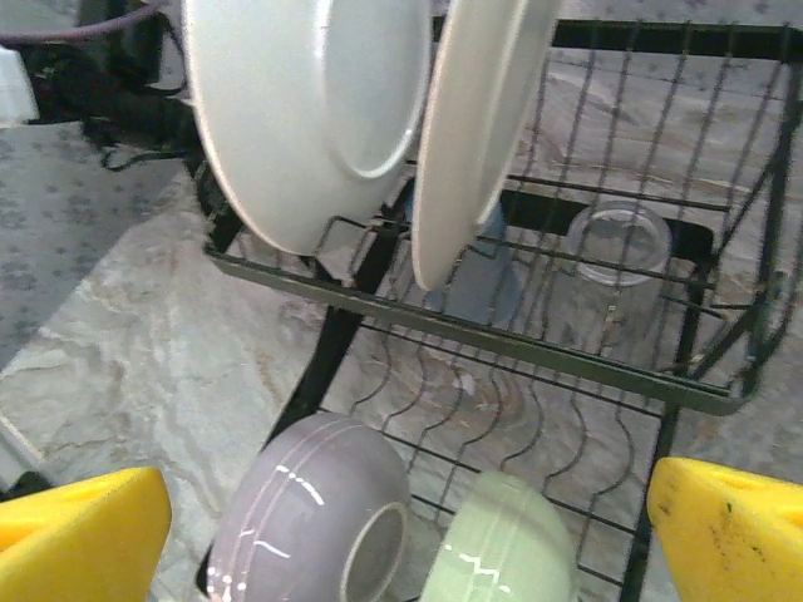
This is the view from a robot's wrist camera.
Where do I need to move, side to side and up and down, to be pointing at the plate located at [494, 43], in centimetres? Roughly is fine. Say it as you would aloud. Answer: right: three centimetres, up: eight centimetres
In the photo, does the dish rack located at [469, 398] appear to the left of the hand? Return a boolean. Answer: false
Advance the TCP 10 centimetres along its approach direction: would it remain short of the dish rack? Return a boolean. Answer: true
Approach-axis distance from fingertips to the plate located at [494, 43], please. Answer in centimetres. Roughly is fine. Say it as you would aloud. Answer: nine centimetres
